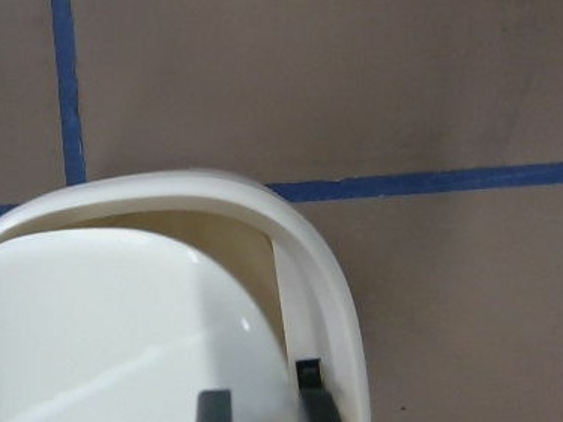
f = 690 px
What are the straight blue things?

Strips of tape or painted lines

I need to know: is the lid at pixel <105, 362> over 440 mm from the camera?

nope

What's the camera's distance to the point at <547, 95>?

around 332 mm

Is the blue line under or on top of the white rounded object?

Under

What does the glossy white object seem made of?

Plastic

